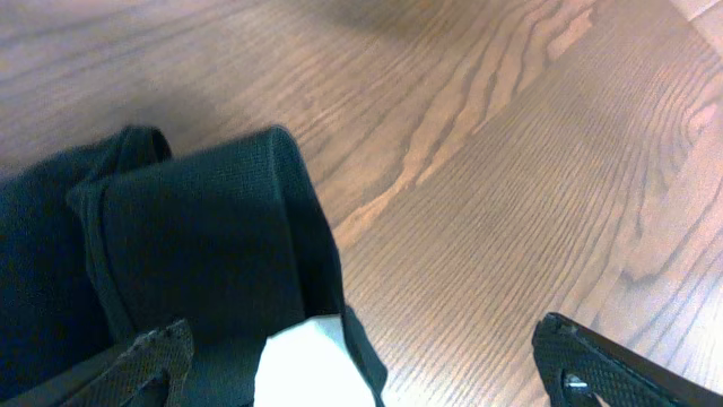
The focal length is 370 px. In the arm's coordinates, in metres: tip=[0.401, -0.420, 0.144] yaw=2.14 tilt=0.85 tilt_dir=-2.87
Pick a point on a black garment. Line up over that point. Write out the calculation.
Black garment: pixel (156, 207)
Going straight down, the gripper lands at: (284, 334)
Offset right in the image ≈ -0.070 m
Offset up in the image ≈ 0.052 m
Image right, in the arm's axes = (cos(yaw), sin(yaw)) = (cos(2.14), sin(2.14)) = (-0.539, 0.842)
Image up, in the arm's axes = (-sin(yaw), cos(yaw)) = (-0.842, -0.539)
Move = offset right × image right + offset up × image up = -0.070 × (-0.539, 0.842) + 0.052 × (-0.842, -0.539) = (-0.006, -0.087) m
New position = tip + move = (0.401, -0.420) + (-0.006, -0.087) = (0.395, -0.507) m
Length of the move = √((-0.006)² + (-0.087)²) = 0.087 m
Already lined up (within 0.02 m)? 0.087 ≥ 0.02, so no
